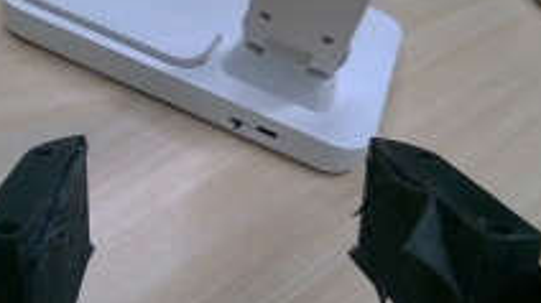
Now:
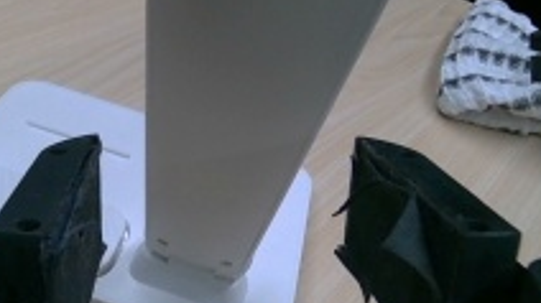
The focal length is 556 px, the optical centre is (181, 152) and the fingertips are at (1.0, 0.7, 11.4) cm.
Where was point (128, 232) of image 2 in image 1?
[220, 40]
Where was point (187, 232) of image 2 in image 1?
[293, 13]
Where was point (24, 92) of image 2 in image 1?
out of view
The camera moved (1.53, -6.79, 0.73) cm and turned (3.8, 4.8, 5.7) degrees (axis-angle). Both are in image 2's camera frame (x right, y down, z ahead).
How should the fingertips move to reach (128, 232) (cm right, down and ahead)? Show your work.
Same point in image 1: (220, 40)
Lens distortion: small
With the camera's turn undone = (220, 40) rotated by (-3.8, -4.8, -5.7) degrees = (164, 77)
Disparity in y = 77 - 232 = -155 px
Pixels from centre = 77 - 152 = -75 px
Depth = (focal length · move down - pixels from centre · move ahead) / disparity = (556 · (-6.79) - (-75) · 0.73) / (-155) = (-3775.24 - (-54.75)) / (-155) = -3720.49 / (-155) = 24.0 cm
Right of the camera = (x - centre x) · depth / focal length = (128 - 181) · 24.0 / 556 = -2.3 cm
Down from the camera = (y - centre y) · depth / focal length = (232 - 152) · 24.0 / 556 = 3.5 cm
Offset = (right, down, depth) - fingertips = (-2.3, 3.5, 24.0) - (1.0, 0.7, 11.4) = (-3.3, 2.8, 12.6) cm
Between the fingers? no
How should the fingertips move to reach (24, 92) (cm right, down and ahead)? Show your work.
Same point in image 1: out of view, so can't triangulate
Estimated depth ≈ 29.9 cm
Right of the camera = (x - centre x) · depth / focal length = (24 - 181) · 29.9 / 556 = -8.4 cm
Down from the camera = (y - centre y) · depth / focal length = (92 - 152) · 29.9 / 556 = -3.2 cm
Offset = (right, down, depth) - fingertips = (-8.4, -3.2, 29.9) - (1.0, 0.7, 11.4) = (-9.4, -3.9, 18.5) cm
Between the fingers? no
